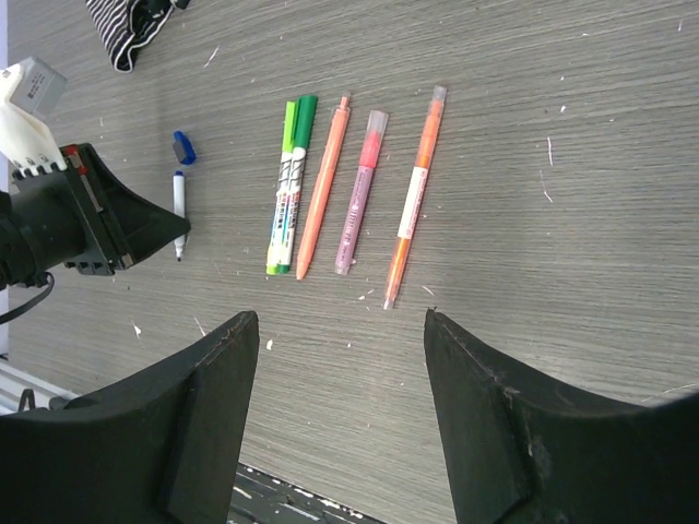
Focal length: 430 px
With x increasing to the right across the image, is the x-coordinate of the green cap at (309, 100) less than that of the orange pen at (418, 180)?
yes

Scanning this photo from bottom to top, which do you reach first, the green cap at (309, 100) or the orange pen at (418, 180)?
the orange pen

Suppose the robot is aiming for the green cap at (309, 100) but is positioned above the orange pen at (418, 180) by mistake. To fix this, should it move right or left?
left

Suppose the photo is turned upside down. Does the green cap at (309, 100) end up nearer the top than the orange pen at (418, 180)?
no

